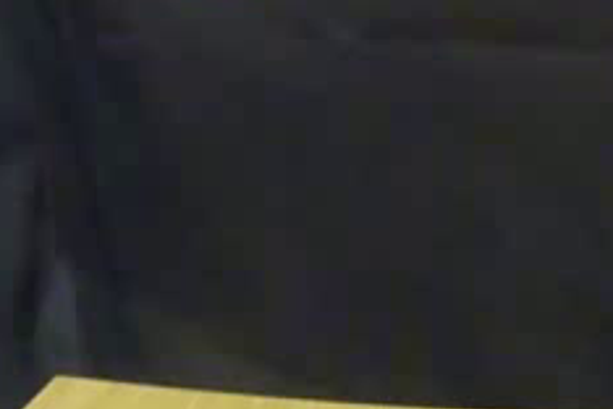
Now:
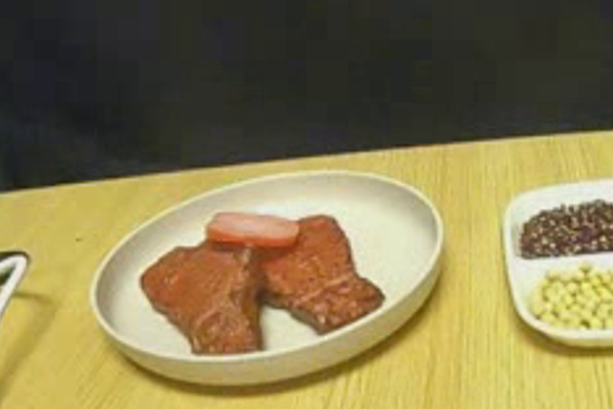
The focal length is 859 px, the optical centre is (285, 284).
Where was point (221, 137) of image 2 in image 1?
[339, 359]
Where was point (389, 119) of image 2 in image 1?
[508, 372]
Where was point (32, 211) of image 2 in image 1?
out of view
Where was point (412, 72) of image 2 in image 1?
[541, 324]
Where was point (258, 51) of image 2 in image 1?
[397, 279]
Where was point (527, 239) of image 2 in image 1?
out of view
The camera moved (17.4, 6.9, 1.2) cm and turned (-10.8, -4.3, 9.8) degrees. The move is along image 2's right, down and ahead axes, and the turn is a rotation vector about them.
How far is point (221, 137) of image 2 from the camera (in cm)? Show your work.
Same point in image 1: (339, 359)
Lens distortion: too large to triangulate
Depth ~ 83.3 cm
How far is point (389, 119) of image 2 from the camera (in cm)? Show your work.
Same point in image 1: (508, 372)
Lens distortion: too large to triangulate
Depth ~ 76.6 cm
